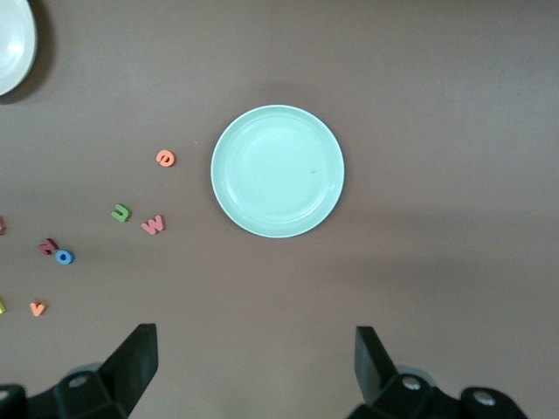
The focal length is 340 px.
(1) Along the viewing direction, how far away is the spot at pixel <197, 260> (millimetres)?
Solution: 565mm
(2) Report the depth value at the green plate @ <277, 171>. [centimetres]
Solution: 52.4cm
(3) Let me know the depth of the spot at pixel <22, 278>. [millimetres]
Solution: 581mm
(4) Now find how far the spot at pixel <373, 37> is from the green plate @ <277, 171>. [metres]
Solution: 0.238m
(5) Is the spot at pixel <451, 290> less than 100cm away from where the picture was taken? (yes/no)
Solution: Yes
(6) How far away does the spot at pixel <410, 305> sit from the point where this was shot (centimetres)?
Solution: 57.2cm
